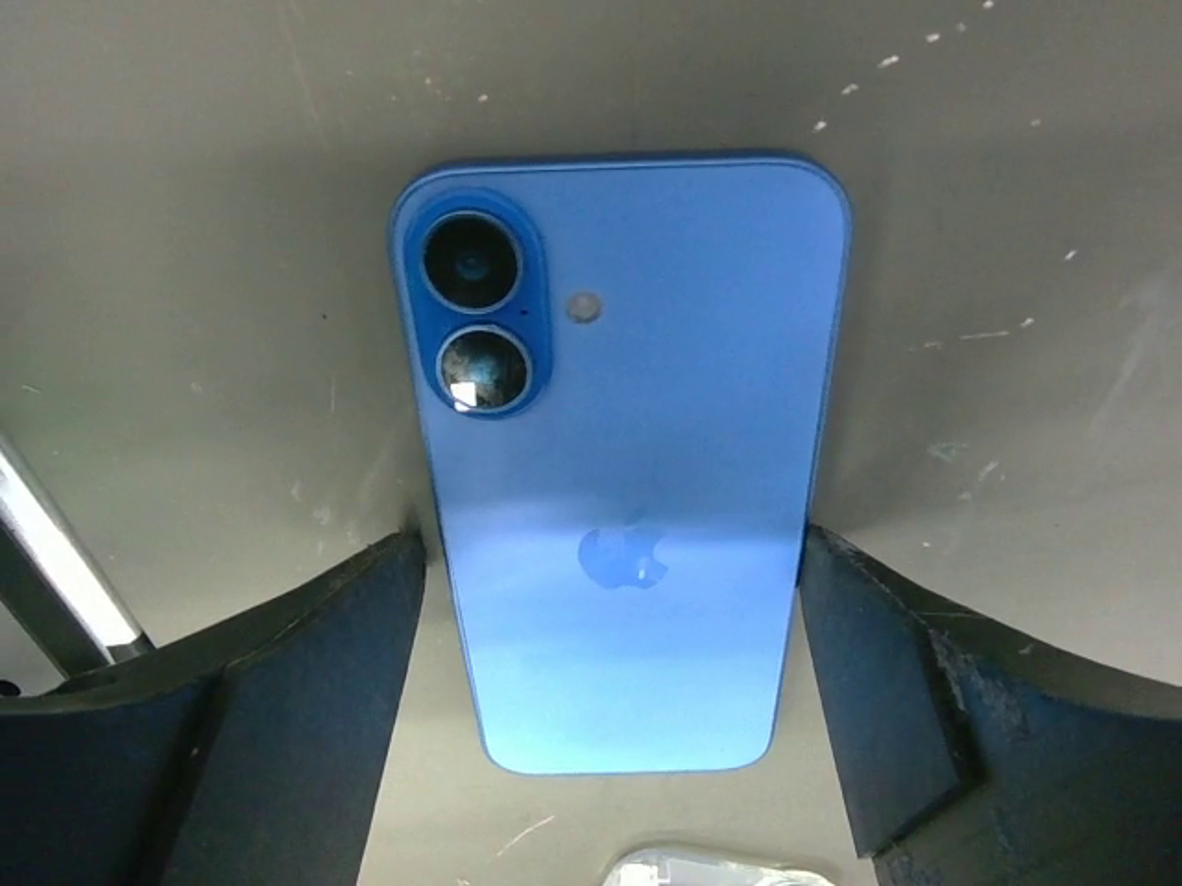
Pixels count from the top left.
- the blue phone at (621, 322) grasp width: 7 centimetres
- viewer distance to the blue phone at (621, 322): 11 centimetres
